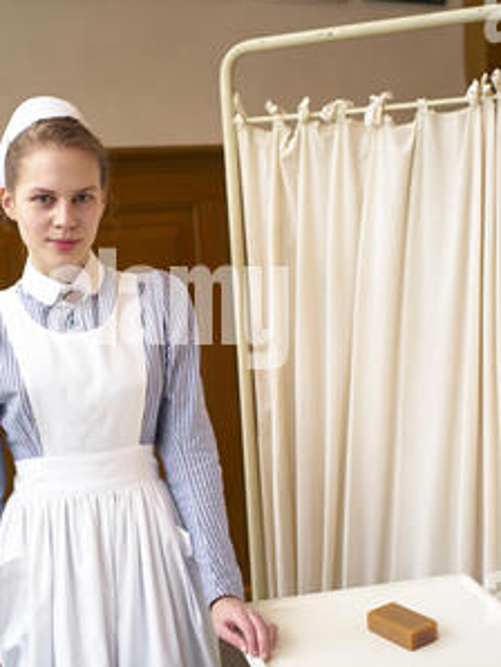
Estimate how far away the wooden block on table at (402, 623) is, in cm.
108.9
